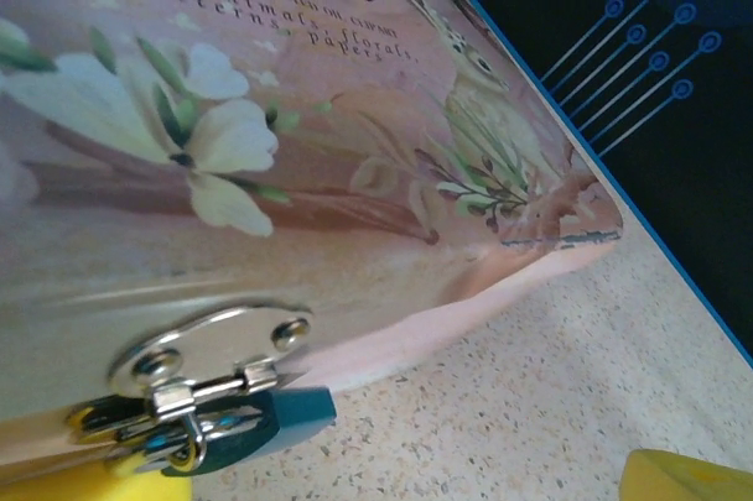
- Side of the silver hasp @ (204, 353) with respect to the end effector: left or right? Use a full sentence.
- To line up with the silver hasp @ (204, 353), the gripper must shift left.
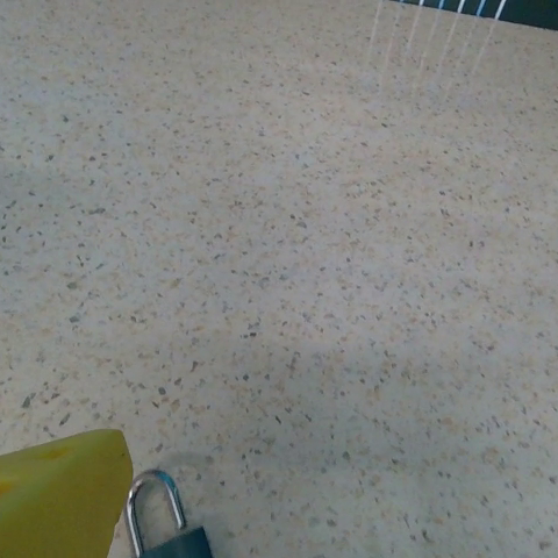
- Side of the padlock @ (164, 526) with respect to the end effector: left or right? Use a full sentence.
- To line up with the padlock @ (164, 526), the gripper must shift left.
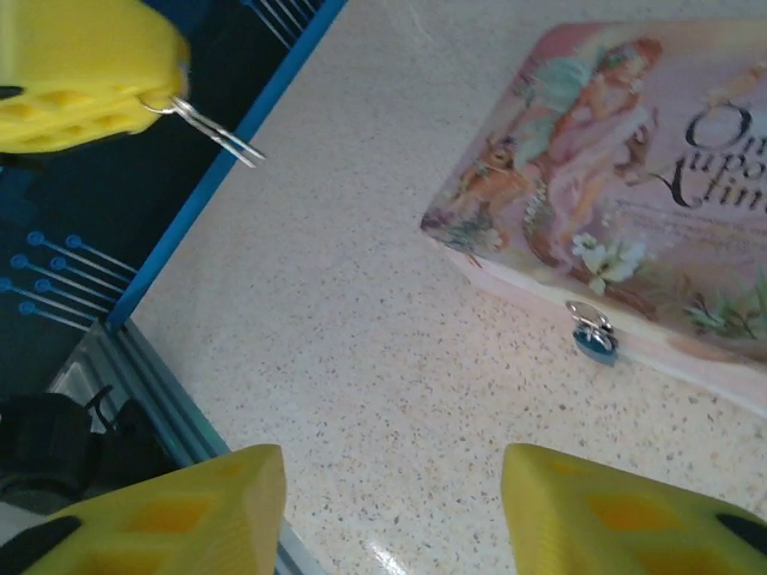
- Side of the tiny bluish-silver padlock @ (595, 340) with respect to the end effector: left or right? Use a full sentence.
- To line up with the tiny bluish-silver padlock @ (595, 340), the gripper must shift right.
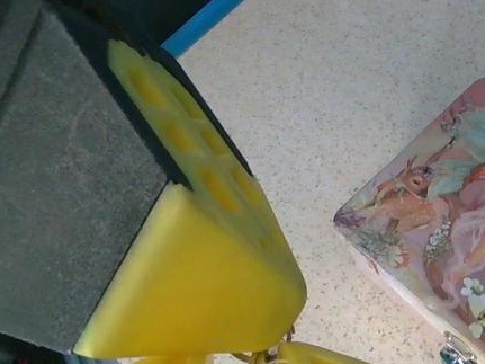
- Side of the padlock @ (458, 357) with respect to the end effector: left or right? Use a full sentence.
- To line up with the padlock @ (458, 357), the gripper must shift right.
